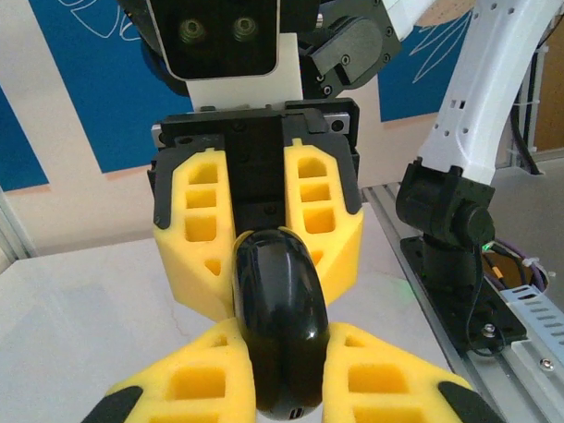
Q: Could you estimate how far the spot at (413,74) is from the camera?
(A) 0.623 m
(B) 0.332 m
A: A
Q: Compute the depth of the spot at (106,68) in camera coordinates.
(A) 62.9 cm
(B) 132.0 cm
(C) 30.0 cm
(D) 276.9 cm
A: A
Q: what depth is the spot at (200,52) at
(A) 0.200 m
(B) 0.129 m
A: B
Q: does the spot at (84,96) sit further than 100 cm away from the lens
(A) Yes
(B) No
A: B
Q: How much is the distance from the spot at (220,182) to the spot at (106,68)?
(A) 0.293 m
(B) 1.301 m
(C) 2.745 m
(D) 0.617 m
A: D
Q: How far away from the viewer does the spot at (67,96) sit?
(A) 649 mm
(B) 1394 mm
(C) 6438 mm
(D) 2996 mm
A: A
